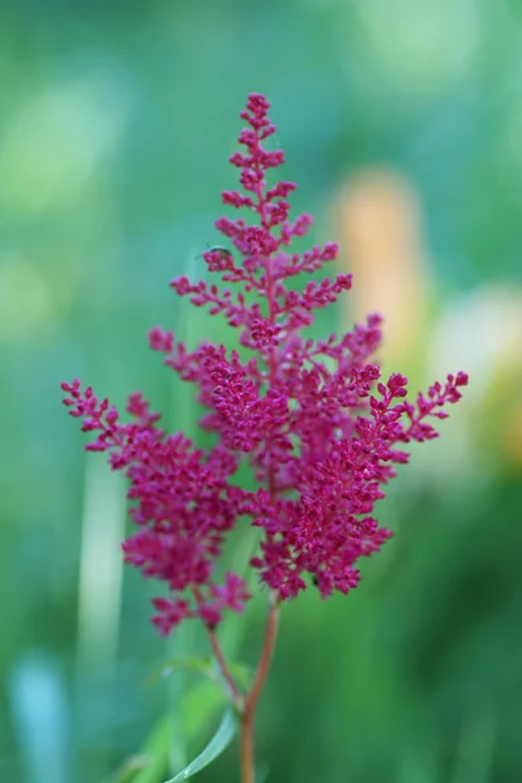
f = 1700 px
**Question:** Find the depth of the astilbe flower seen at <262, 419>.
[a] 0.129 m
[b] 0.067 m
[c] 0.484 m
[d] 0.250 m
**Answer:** c

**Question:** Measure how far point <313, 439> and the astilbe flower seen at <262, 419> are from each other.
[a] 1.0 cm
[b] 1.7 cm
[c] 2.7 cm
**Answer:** c

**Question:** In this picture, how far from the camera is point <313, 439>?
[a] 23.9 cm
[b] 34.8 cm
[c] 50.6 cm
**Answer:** c

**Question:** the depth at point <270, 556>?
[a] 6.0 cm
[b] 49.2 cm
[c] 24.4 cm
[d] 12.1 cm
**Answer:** b

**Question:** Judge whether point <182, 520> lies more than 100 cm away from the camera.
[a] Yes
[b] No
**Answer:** b

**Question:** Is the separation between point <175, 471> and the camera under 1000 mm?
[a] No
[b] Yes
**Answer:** b

